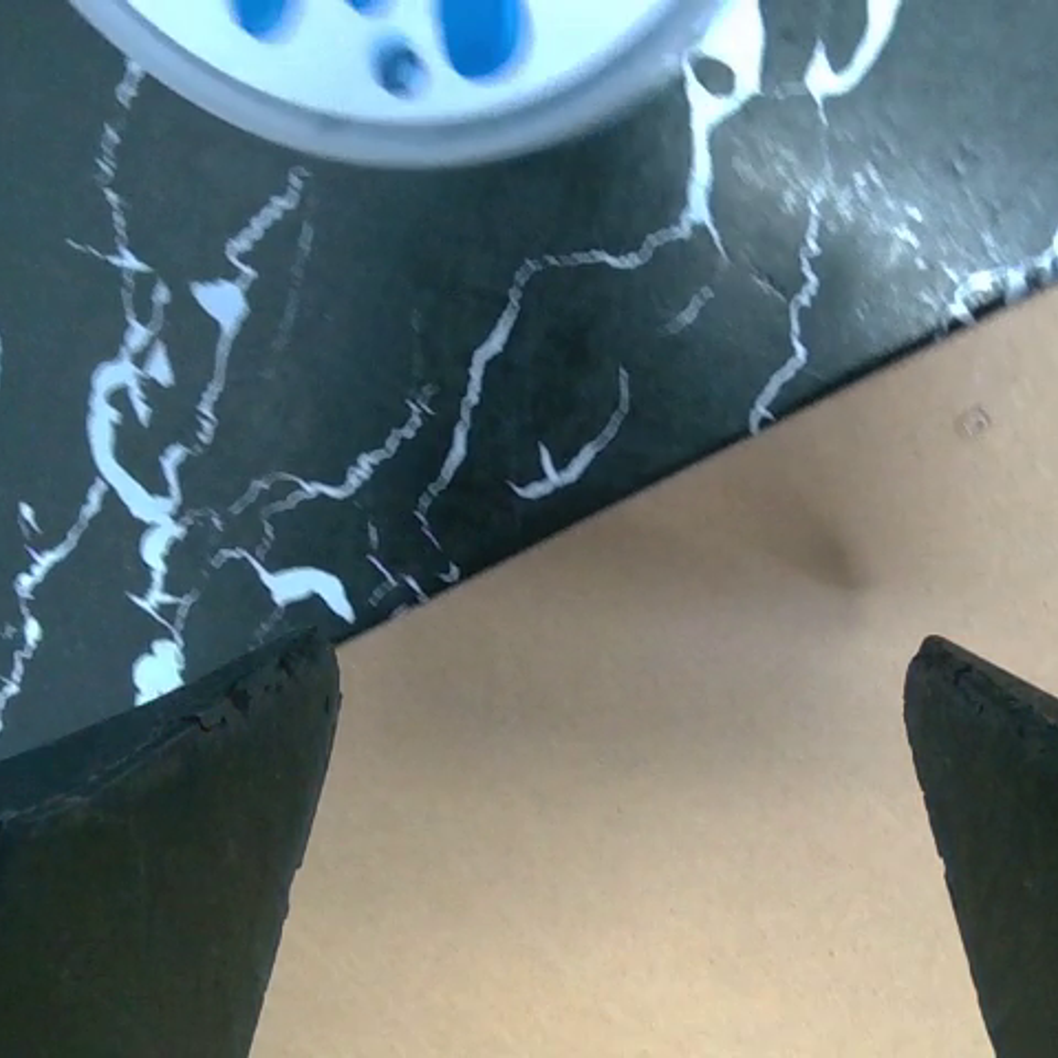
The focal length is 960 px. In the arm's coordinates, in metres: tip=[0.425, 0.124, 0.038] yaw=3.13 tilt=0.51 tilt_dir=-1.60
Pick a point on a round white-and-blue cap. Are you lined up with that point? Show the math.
Round white-and-blue cap: pixel (402, 45)
Where the gripper would land: (620, 598)
Gap right in the picture ≈ -0.016 m
Gap up in the picture ≈ 0.080 m
Picture right, in the arm's axes = (cos(yaw), sin(yaw)) = (cos(3.13), sin(3.13)) = (-1.000, 0.012)
Picture up, in the arm's axes = (-sin(yaw), cos(yaw)) = (-0.012, -1.000)
Move = gap right * picture right + gap up * picture up = -0.016 * (-1.000, 0.012) + 0.080 * (-0.012, -1.000) = (0.015, -0.080) m
Target = tip + move = (0.425, 0.124) + (0.015, -0.080) = (0.440, 0.044) m
Distance to move = sqrt(0.015^2 + (-0.080)^2) = 0.081 m
Lined up (within 0.02 m)? 0.081 >= 0.02, so no
